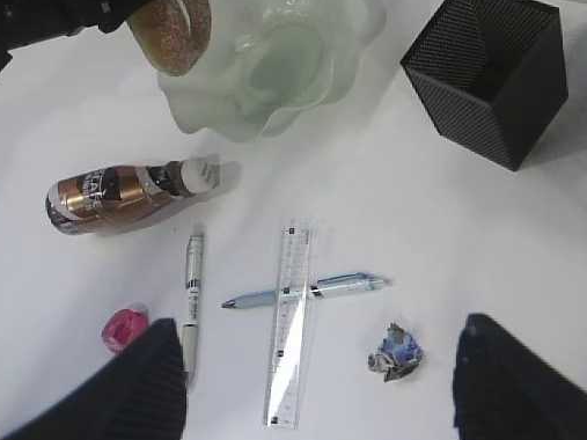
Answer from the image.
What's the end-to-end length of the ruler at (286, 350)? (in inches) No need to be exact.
6in.
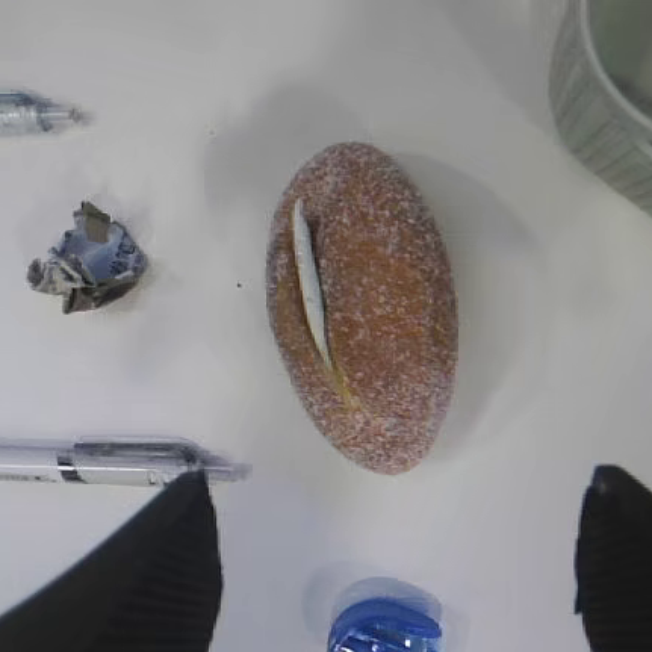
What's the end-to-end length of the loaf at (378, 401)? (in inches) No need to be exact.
5in.
